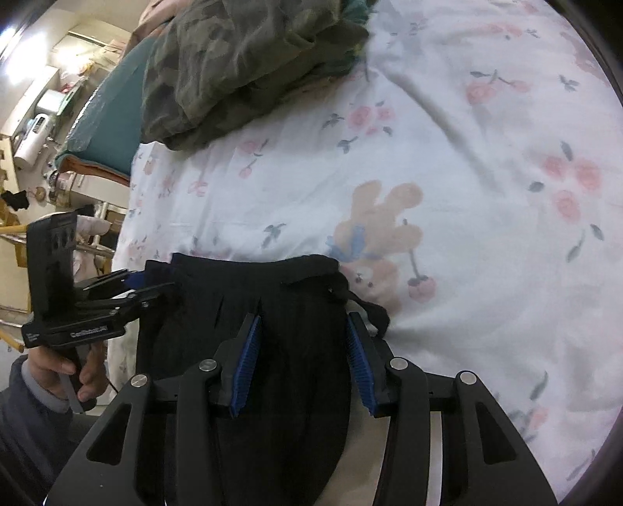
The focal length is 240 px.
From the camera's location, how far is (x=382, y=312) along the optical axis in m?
0.105

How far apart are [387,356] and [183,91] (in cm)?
28.1

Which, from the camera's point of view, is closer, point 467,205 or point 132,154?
point 467,205

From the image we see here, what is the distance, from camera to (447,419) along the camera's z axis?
57 millimetres

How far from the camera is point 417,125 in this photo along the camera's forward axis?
4.35 inches

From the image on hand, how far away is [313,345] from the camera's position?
4.48 inches

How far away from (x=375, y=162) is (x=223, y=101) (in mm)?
154

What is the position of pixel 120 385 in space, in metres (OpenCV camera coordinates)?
(-0.276, 0.193, 0.246)

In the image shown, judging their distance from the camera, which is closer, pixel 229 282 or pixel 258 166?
pixel 229 282

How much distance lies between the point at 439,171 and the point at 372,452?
14.7cm

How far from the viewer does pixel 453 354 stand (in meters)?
0.082

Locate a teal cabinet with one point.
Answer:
(113, 117)

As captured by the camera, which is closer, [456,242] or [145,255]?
[456,242]

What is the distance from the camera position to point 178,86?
0.607ft

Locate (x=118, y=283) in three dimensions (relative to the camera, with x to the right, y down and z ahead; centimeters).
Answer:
(-19.1, 2.6, 19.4)

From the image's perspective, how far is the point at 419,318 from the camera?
0.095 metres

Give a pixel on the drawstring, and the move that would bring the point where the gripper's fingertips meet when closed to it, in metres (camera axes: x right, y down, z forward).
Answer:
(370, 311), offset (0.031, -0.011, -0.021)

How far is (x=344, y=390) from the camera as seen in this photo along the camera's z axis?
0.336ft

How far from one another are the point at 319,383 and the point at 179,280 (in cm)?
15.1
